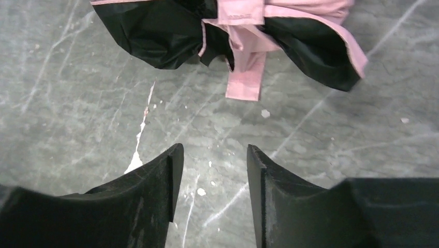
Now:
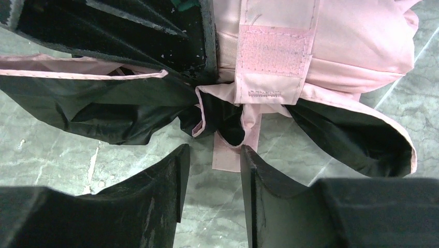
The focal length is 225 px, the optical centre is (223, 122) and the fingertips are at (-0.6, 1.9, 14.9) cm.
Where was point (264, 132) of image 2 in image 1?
[267, 69]
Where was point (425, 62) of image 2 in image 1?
out of view
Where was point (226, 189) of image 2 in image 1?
[235, 115]
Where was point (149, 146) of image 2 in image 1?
[184, 80]
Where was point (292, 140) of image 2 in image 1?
[292, 76]
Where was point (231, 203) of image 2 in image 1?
[238, 127]
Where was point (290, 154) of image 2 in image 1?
[290, 88]
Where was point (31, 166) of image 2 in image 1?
[120, 92]
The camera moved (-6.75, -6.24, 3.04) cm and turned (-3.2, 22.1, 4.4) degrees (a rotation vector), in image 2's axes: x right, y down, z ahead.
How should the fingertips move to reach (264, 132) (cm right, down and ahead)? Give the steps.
In image 1: (267, 69)
Lens distortion: small
Without the rotation = (267, 69) rotated by (3.2, -22.1, -4.4) degrees = (174, 55)
Parallax in x = 174 - 264 = -90 px
Pixels from centre = 174 - 223 = -49 px
Depth = (focal length · move right - pixels from centre · move ahead) / parallax = (225 · (-6.75) - (-49) · 3.04) / (-90) = (-1518.75 - (-148.96)) / (-90) = -1369.79 / (-90) = 15.2 cm
Right of the camera = (x - centre x) · depth / focal length = (264 - 223) · 15.2 / 225 = 2.8 cm
Down from the camera = (y - centre y) · depth / focal length = (132 - 122) · 15.2 / 225 = 0.7 cm
From the fingertips = (right, down, depth) - fingertips = (2.8, 0.7, 15.2) - (-0.6, 1.9, 14.9) = (3.4, -1.2, 0.3) cm
Between the fingers? maybe
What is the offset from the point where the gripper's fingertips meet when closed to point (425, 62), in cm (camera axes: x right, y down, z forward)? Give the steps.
In image 1: out of view, so can't triangulate
Depth ≈ 15.5 cm
Right of the camera ≈ 14.1 cm
Down from the camera ≈ -4.2 cm
From the fingertips = (right, down, depth) - fingertips = (14.1, -4.2, 15.5) - (-0.6, 1.9, 14.9) = (14.7, -6.1, 0.6) cm
Between the fingers? no
